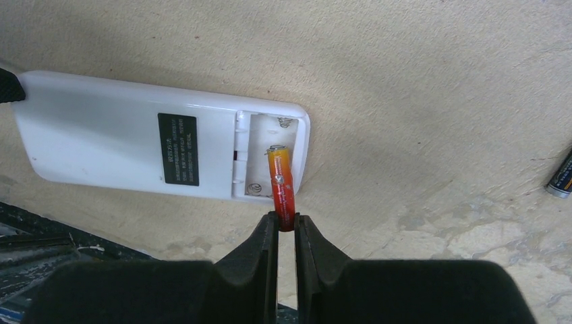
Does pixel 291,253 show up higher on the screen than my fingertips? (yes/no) no
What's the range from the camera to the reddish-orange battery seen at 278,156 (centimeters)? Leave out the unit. 13.9
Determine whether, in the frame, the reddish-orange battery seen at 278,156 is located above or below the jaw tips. above
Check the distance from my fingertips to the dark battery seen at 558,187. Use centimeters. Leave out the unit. 14.7
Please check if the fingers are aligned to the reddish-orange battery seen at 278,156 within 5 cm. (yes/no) yes
